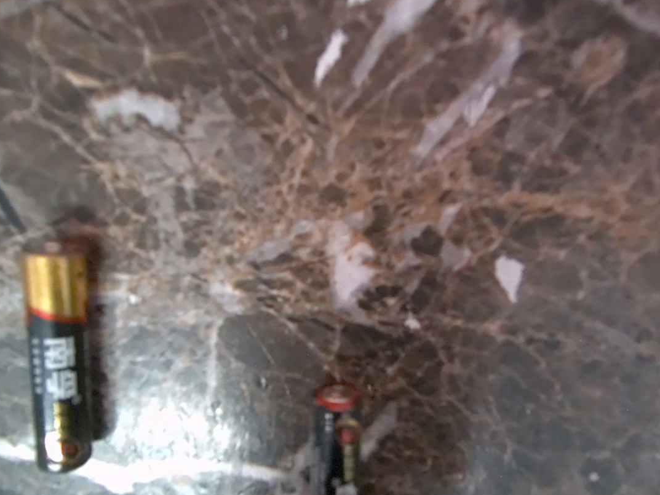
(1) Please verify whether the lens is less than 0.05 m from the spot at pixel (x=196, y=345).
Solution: No.
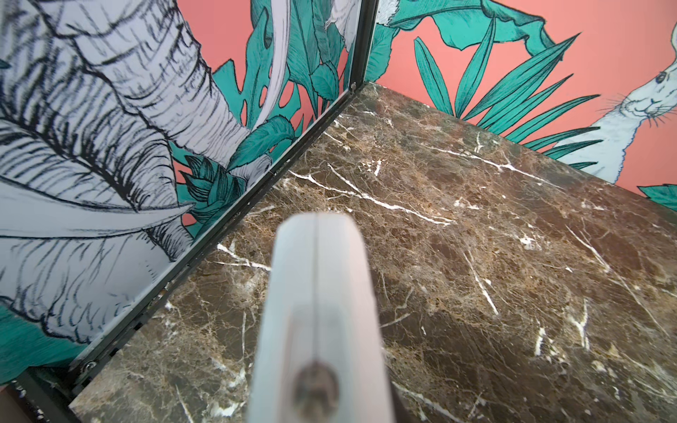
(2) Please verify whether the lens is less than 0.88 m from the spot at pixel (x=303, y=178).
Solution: Yes.
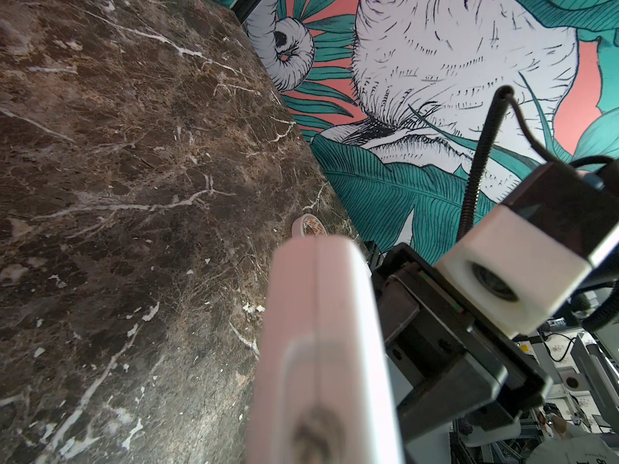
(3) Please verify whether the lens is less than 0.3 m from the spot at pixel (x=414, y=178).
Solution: No.
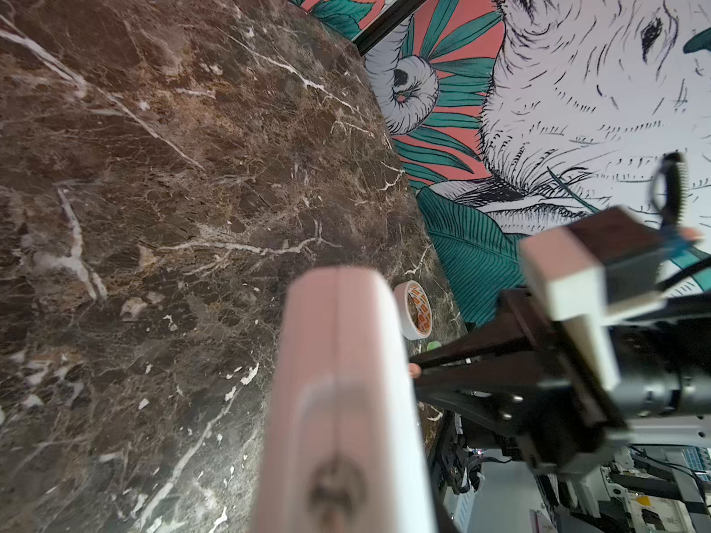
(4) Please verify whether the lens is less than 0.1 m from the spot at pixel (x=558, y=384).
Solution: No.
